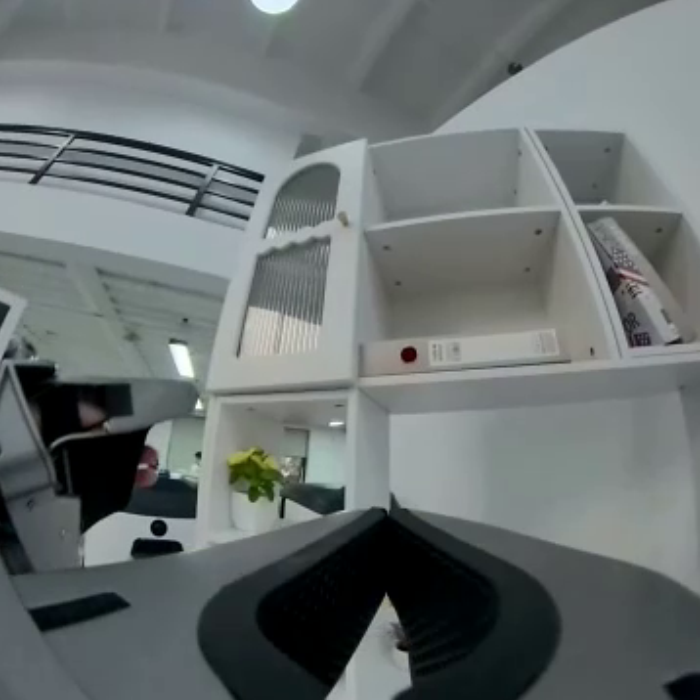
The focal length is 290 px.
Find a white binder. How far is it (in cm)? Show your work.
Position in the image: (468, 350)
Opposite edges: (361, 360), (562, 345)
Apparent size = sqrt((562 - 361)^2 + (360 - 345)^2) = 202 px
True size: about 30.7 cm
Depth = focal length * true size / apparent size = 290 * 30.7 / 202 = 44.1 cm
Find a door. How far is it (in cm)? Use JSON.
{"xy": [292, 276], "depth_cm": 55.0}
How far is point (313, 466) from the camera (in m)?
6.282
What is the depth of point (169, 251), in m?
1.665
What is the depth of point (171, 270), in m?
1.743
